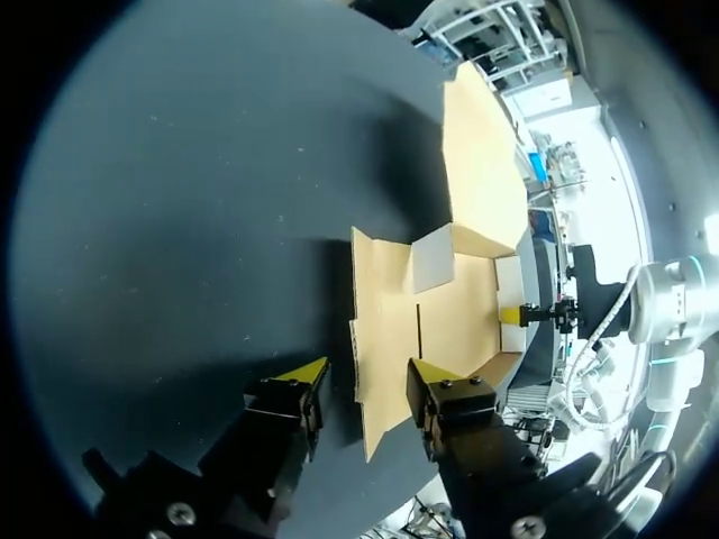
Depth-wise, which is further back, the spot at pixel x=312, y=416 or the spot at pixel x=353, y=477?

The spot at pixel x=353, y=477 is further away.

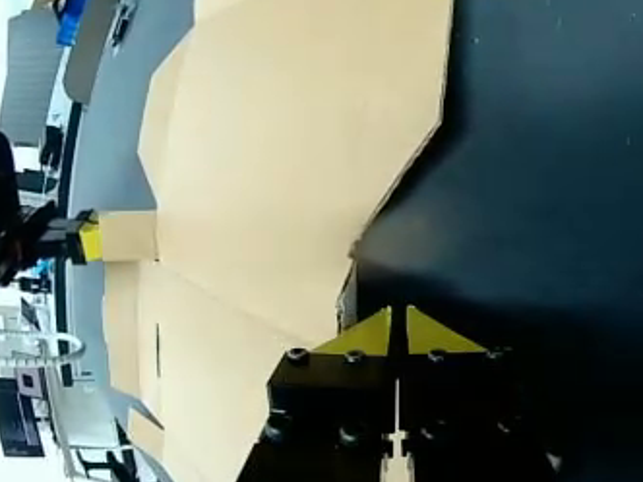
Depth-wise, which is further back, the spot at pixel x=122, y=179 or the spot at pixel x=258, y=382?

The spot at pixel x=122, y=179 is further away.

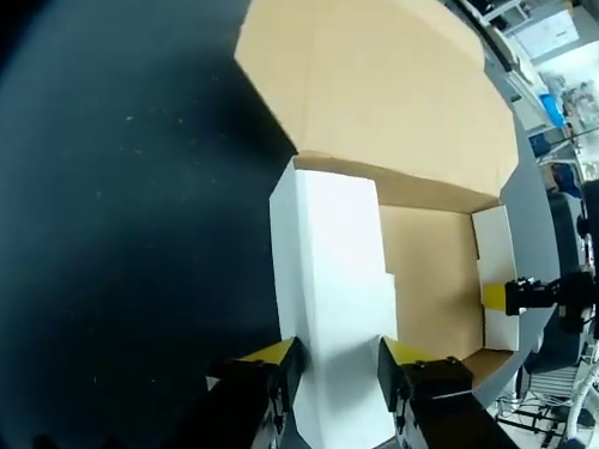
Depth-wise, which is further back, the spot at pixel x=370, y=56 or the spot at pixel x=383, y=208?

The spot at pixel x=383, y=208 is further away.

